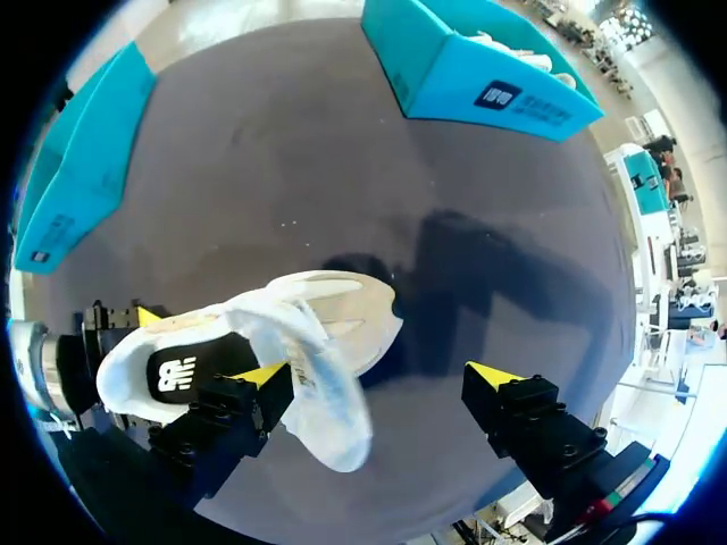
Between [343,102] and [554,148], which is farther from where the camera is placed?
[554,148]

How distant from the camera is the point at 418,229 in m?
0.248

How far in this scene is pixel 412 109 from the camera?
0.777 feet

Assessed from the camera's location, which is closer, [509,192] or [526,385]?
[526,385]

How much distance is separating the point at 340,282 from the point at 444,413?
0.666ft

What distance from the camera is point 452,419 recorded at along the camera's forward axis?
0.246 meters

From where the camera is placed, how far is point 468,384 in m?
0.103

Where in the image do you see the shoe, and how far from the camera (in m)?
(341, 312), 0.165 m

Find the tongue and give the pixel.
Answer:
(325, 396)

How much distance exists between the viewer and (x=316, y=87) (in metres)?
0.231

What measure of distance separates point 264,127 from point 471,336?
1.136 feet

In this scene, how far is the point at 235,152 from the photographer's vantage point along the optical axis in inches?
8.20

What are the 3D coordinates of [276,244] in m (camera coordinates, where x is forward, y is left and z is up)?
(0.216, 0.100, 0.034)

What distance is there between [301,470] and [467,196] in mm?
386

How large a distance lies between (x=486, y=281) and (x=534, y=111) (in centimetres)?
27.8

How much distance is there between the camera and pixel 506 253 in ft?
0.893

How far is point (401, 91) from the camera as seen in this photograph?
0.765ft

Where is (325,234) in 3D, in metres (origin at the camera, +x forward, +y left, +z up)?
(0.227, 0.053, 0.044)

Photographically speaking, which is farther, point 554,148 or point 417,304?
point 554,148

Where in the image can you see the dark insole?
(176, 371)
